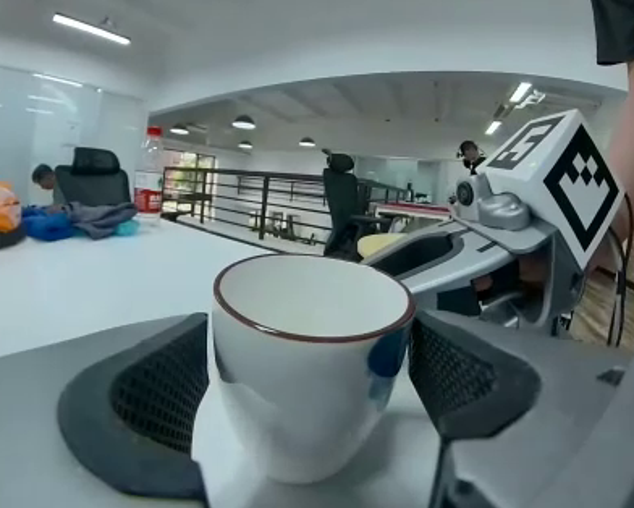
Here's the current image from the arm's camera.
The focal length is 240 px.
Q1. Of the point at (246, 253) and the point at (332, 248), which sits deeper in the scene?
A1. point at (332, 248)

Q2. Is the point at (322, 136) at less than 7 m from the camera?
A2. Yes

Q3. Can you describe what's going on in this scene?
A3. A white cup with a dark brown rim sits between the black, textured fingers of a gripper on a white table. Another gripper carrying a cube with black-and-white markers is off to the right. Behind them is a bright, open office-like space with black chairs, a railing and ceiling lights.

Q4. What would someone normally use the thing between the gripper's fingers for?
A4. Drinking beverages

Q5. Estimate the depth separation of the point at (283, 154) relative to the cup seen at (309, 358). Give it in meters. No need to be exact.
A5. 4.7

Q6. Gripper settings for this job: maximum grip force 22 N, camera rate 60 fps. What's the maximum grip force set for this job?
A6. 22 N

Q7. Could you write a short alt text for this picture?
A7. A gripper's view of a white cup on a table in a bright, open workspace.

